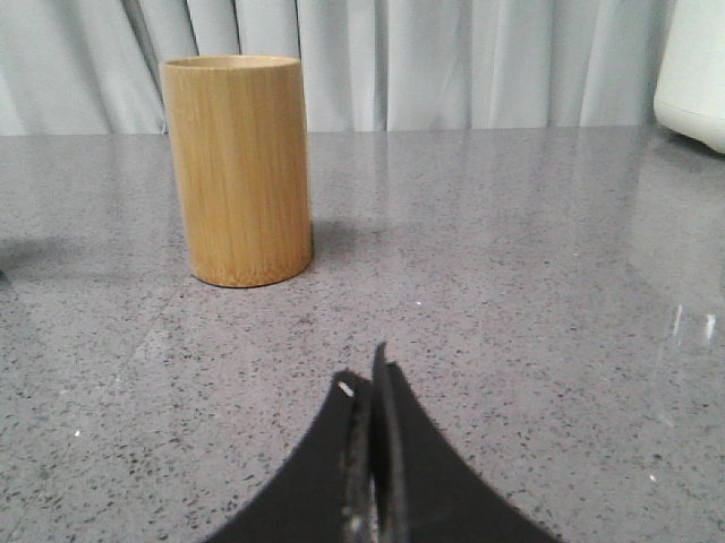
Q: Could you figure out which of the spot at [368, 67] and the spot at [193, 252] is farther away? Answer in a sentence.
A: Checking the spot at [368, 67] against the spot at [193, 252], the farther from the camera turns out to be the spot at [368, 67].
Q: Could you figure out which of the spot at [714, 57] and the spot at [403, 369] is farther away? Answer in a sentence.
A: Checking the spot at [714, 57] against the spot at [403, 369], the farther from the camera turns out to be the spot at [714, 57].
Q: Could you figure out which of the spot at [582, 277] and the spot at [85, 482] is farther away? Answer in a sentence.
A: Checking the spot at [582, 277] against the spot at [85, 482], the farther from the camera turns out to be the spot at [582, 277].
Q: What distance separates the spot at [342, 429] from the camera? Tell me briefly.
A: The depth at the spot at [342, 429] is 88 mm.
